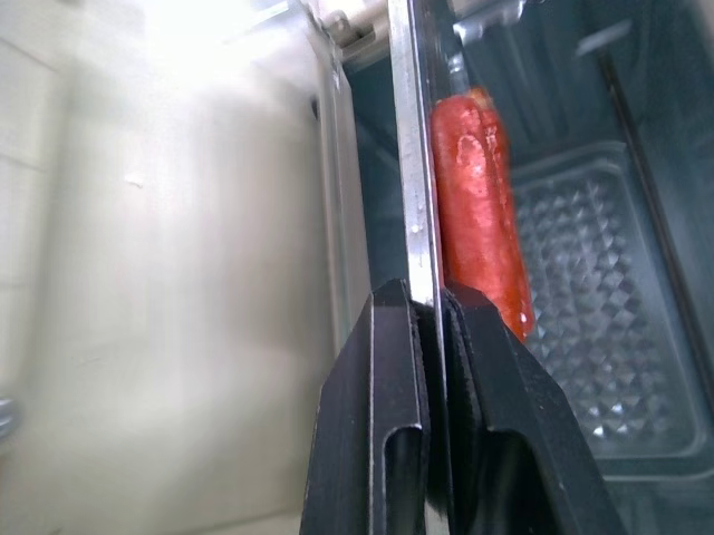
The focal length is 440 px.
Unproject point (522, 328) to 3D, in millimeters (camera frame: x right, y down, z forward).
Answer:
(39, 14, 101)

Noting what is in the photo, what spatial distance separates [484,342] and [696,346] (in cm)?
28.4

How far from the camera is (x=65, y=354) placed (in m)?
0.13

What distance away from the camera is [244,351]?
0.647 feet

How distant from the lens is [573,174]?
0.34m

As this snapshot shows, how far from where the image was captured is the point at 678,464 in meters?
0.27

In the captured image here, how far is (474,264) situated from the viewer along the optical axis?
9.9 cm

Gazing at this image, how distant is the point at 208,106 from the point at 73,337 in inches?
5.36

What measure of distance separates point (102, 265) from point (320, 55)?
0.508 feet

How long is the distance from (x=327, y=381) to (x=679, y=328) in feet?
0.99

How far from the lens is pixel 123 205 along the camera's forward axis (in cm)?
16.3

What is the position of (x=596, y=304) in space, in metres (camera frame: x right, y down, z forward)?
(0.171, 0.027, 0.306)

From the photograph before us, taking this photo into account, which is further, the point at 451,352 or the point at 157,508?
the point at 157,508

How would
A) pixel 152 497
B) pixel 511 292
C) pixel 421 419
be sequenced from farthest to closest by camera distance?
pixel 152 497 → pixel 511 292 → pixel 421 419

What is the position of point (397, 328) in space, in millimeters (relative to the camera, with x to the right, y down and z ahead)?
(7, 10, 70)

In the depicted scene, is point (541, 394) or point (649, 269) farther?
point (649, 269)

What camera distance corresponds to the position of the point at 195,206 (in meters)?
0.20

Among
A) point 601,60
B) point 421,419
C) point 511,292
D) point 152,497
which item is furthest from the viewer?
point 601,60

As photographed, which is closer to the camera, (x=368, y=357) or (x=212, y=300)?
(x=368, y=357)

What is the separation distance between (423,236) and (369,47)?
0.19 metres

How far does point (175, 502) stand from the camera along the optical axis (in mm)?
149

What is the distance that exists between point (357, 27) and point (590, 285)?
233 millimetres

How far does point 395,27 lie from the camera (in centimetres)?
11.0
